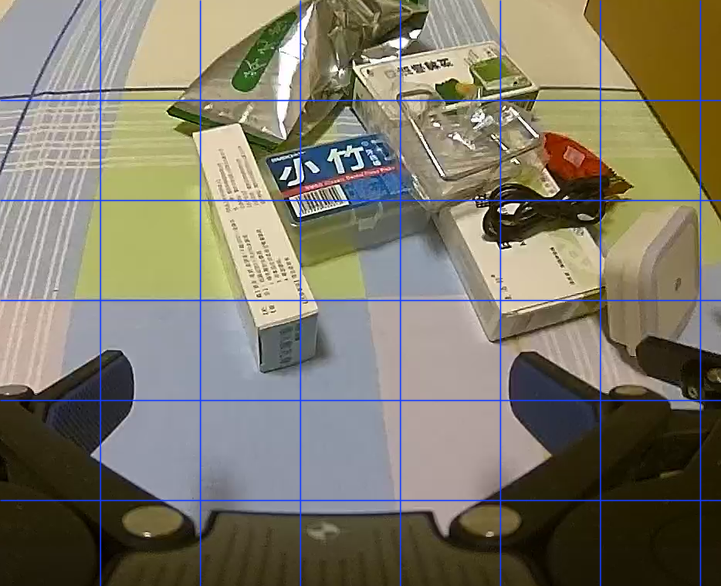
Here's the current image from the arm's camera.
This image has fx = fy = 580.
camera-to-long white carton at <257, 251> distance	0.24 m
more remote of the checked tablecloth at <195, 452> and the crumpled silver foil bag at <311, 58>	The crumpled silver foil bag
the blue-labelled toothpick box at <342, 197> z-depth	0.27 m
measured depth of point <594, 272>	0.27 m
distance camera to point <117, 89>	0.35 m
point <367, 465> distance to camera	0.23 m
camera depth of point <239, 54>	0.33 m
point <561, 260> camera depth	0.27 m
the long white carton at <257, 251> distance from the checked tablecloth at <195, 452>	0.09 m
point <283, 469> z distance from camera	0.23 m
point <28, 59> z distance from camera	0.36 m
